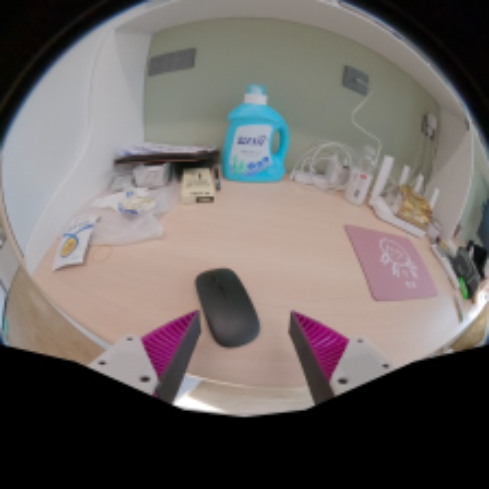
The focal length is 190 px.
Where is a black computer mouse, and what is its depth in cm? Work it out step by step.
Pixel: (230, 313)
Opposite edges: (207, 315), (248, 299)
Size in pixels = √((248 - 207)² + (315 - 299)²) = 44 px
Actual size ≈ 4.9 cm
Depth = focal length · actual size / size in pixels = 190 · 4.9 / 44 = 21.2 cm
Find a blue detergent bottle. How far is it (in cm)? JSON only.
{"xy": [247, 156], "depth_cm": 45.8}
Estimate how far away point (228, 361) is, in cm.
18.0
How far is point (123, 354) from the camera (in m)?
0.07
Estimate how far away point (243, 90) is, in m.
0.44
